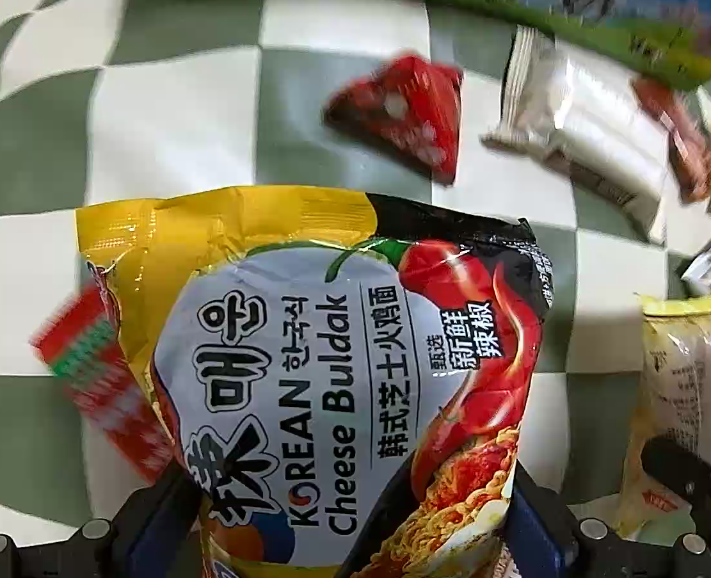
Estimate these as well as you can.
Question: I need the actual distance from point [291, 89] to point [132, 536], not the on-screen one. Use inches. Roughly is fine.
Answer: 8

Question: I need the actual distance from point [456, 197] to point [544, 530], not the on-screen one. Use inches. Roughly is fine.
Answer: 7

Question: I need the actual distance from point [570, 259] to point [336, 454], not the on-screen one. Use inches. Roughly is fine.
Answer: 8

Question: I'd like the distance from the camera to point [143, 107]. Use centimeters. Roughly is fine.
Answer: 18

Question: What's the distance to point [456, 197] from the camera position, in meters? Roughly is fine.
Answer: 0.20

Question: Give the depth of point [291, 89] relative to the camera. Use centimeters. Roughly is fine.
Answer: 19

